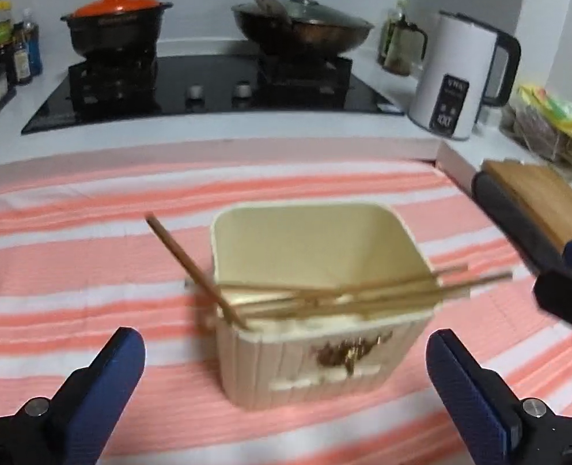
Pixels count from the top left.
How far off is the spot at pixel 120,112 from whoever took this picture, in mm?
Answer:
564 mm from the camera.
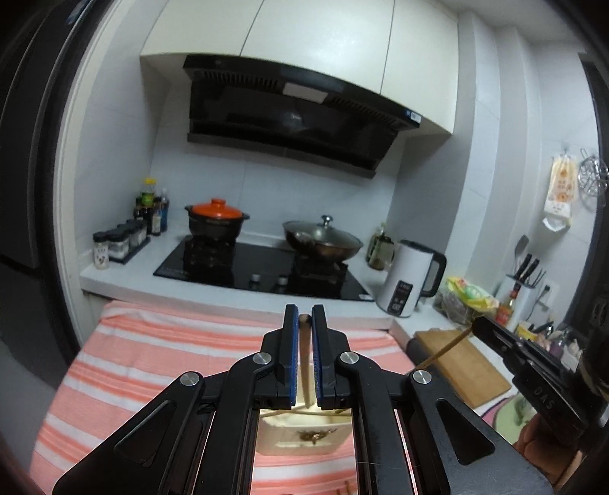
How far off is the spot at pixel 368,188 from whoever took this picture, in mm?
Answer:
1182 mm from the camera.
